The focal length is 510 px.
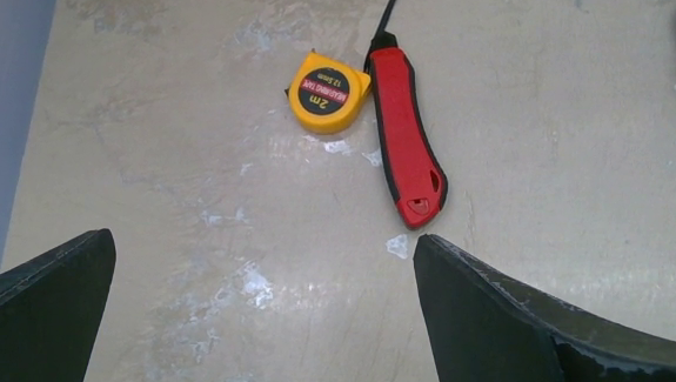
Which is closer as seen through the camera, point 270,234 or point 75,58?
point 270,234

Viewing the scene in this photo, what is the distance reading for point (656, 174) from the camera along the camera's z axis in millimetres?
365

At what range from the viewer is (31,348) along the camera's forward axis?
96mm

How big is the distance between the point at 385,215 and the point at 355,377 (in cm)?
11.5

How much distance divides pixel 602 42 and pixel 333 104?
0.675 ft

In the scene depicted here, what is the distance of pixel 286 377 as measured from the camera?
0.37 metres

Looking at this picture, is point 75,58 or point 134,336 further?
point 75,58

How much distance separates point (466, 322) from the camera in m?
0.11

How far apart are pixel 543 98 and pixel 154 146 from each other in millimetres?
314

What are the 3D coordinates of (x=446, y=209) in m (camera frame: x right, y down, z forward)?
(0.077, 0.013, 0.379)

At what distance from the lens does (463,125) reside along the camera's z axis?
391 millimetres

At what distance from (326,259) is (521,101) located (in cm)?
18.7

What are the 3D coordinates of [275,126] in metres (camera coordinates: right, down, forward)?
(-0.052, -0.053, 0.412)

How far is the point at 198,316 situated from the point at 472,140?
0.25 meters

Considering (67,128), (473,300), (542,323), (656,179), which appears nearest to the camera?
(542,323)

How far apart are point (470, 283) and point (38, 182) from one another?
44.0cm

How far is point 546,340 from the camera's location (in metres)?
0.08

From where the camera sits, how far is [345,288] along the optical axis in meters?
0.38

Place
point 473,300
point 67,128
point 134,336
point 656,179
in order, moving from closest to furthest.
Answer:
point 473,300 < point 656,179 < point 134,336 < point 67,128

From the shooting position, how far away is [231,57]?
1.420ft

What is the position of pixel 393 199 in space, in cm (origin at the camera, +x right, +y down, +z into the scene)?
(3.8, 0.5, 37.2)

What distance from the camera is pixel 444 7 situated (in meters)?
0.42
